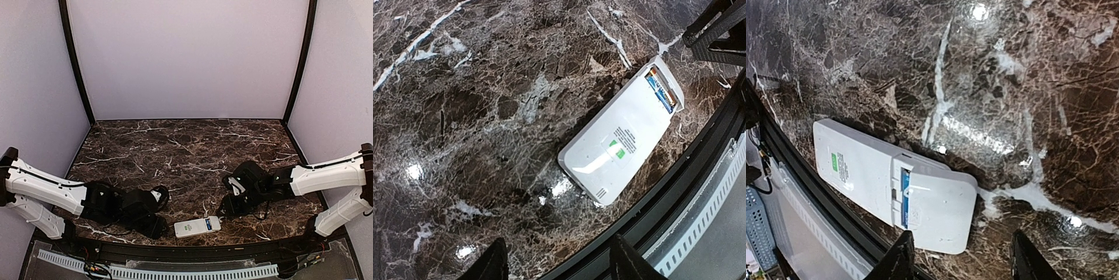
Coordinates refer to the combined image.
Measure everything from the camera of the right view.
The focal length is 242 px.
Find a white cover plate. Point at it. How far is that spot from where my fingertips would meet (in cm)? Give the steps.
Where the fingertips would meet: at (962, 241), depth ≈ 9.4 cm
White cover plate: at (940, 212), depth ≈ 12.3 cm
Ahead = object depth - fingertip depth = 12.3 - 9.4 = 2.9 cm
Right of the fingertips ≈ -1.2 cm
Down from the fingertips ≈ -0.2 cm
Distance = √(ahead² + right² + down²) = √(2.9² + (-1.2)² + (-0.2)²) = 3.1 cm
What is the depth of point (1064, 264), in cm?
11.0
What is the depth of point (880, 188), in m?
0.145
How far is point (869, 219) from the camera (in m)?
0.192
